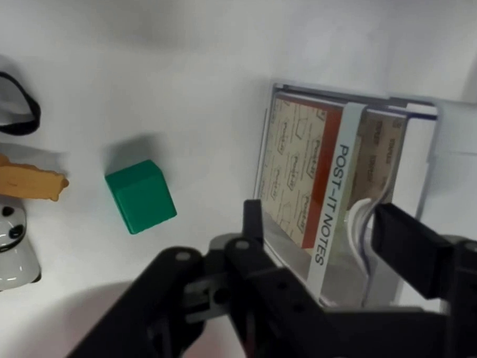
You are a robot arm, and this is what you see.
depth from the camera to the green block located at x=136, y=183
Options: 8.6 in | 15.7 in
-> 8.6 in
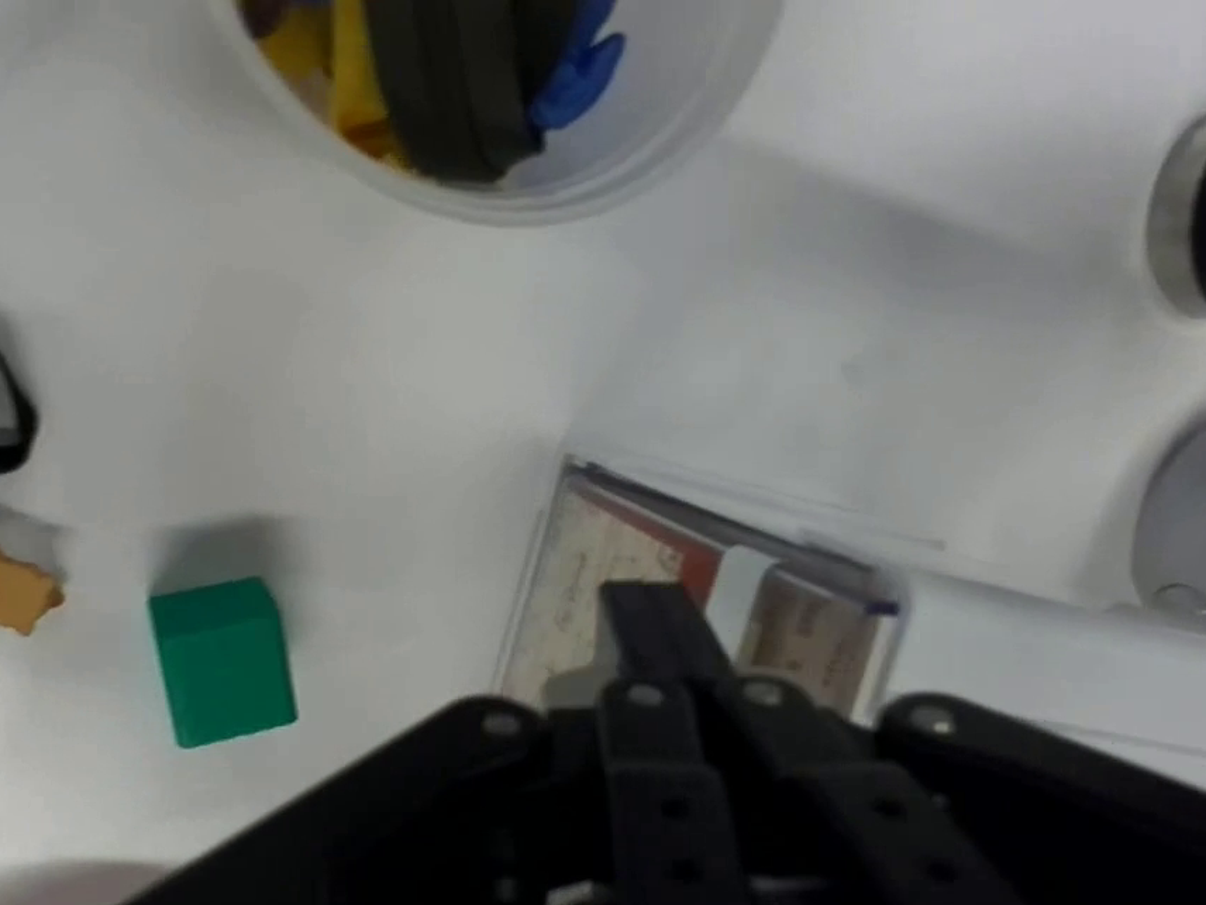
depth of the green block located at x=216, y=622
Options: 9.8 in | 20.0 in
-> 9.8 in
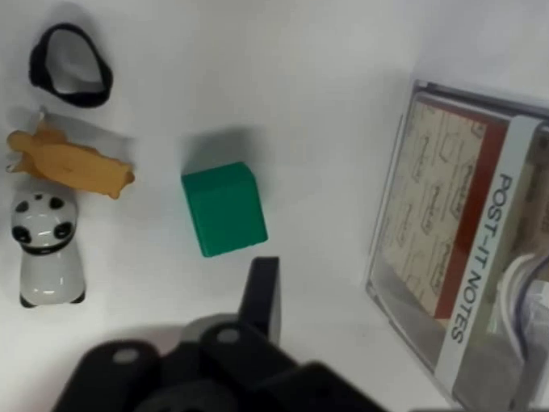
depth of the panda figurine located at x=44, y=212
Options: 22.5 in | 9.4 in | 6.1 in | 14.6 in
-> 9.4 in
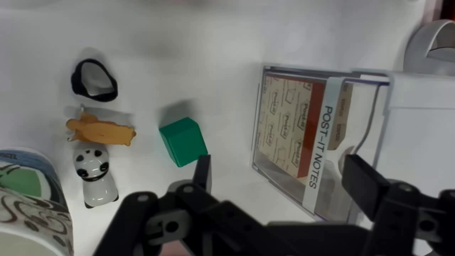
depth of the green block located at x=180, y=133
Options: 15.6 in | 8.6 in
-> 8.6 in
